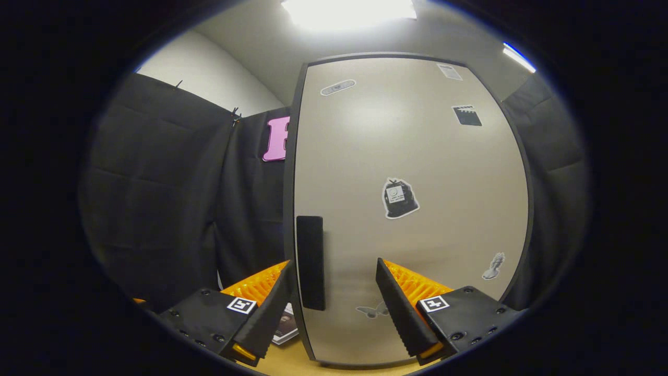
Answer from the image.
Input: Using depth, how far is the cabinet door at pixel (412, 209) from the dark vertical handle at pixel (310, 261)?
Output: About 138 millimeters
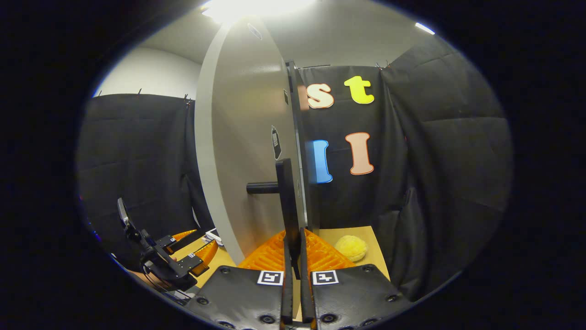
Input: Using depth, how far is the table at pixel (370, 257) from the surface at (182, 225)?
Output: About 1480 millimeters
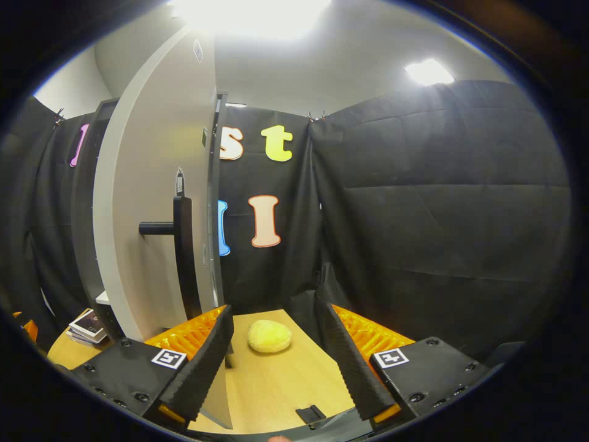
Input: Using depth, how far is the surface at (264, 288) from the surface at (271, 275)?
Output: About 85 millimeters
